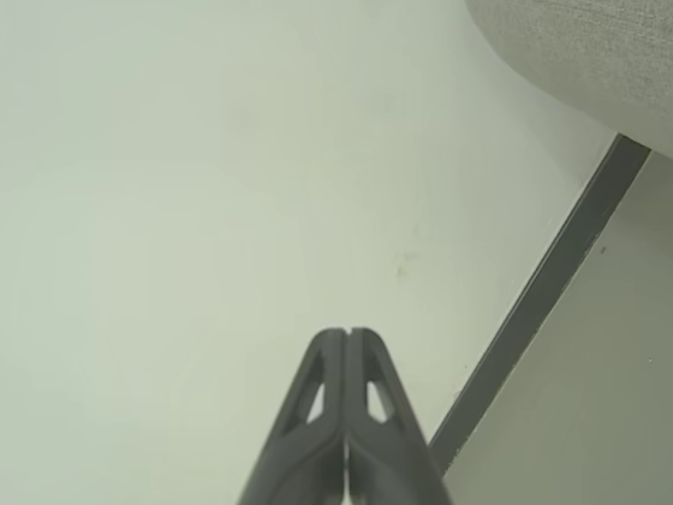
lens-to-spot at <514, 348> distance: 731 mm
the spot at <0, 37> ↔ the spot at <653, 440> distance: 673 mm
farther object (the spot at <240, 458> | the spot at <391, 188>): the spot at <240, 458>
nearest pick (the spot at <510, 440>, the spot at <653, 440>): the spot at <653, 440>
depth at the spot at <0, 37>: 499 mm
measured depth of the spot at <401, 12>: 535 mm
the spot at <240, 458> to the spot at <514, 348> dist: 386 mm
